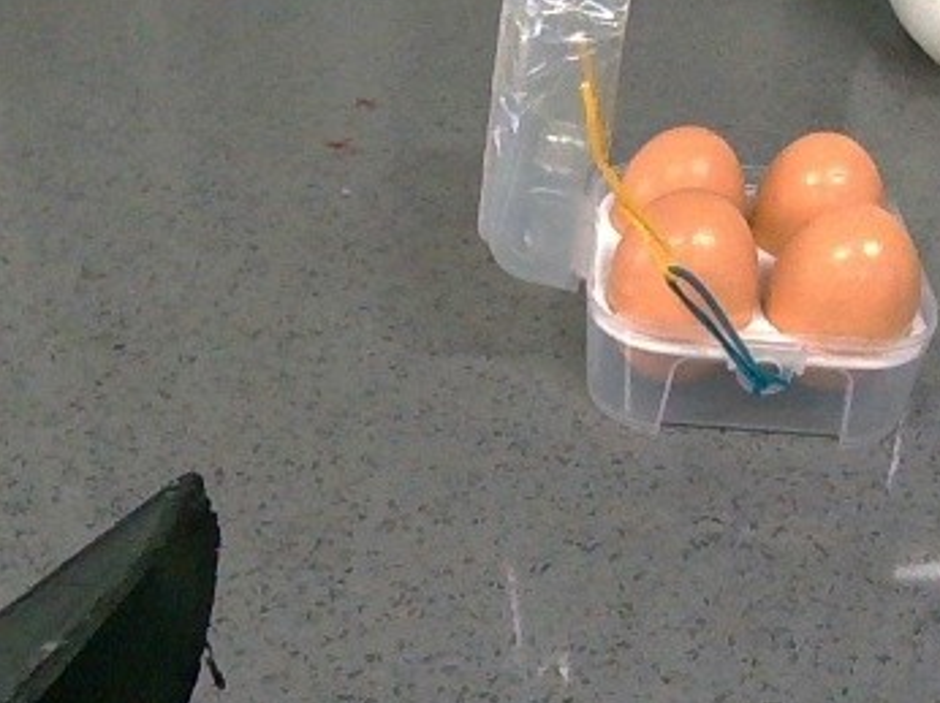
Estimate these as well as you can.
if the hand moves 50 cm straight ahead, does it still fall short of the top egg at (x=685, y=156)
Nope

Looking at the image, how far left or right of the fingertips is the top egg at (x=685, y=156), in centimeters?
3.0 right

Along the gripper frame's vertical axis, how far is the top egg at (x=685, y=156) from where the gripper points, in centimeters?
6.3 down

